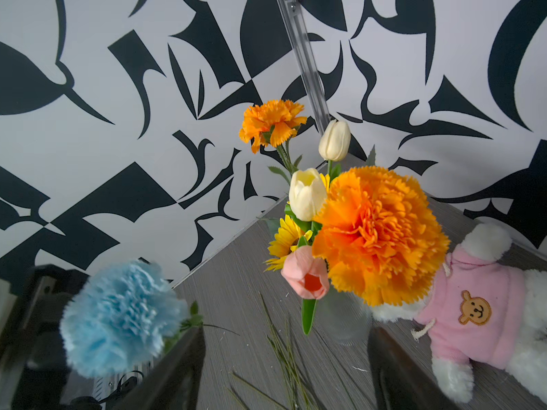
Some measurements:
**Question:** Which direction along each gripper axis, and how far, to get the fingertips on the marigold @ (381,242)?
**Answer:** Move the gripper 4.3 cm right, 2.0 cm up and 3.5 cm forward.

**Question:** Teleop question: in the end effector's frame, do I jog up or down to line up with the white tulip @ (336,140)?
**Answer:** In the tool frame, the vertical direction toward the white tulip @ (336,140) is up.

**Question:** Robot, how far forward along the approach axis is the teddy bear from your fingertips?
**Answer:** The teddy bear is 13.8 cm ahead.

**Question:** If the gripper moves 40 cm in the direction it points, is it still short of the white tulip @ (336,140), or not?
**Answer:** No

